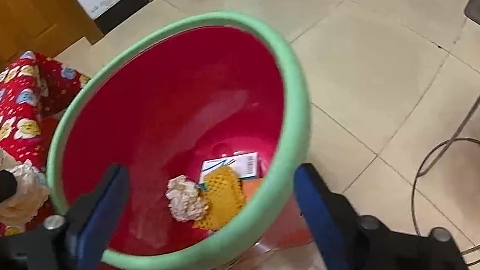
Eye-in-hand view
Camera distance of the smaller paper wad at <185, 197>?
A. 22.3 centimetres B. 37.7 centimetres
B
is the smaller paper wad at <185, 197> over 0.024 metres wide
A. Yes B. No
A
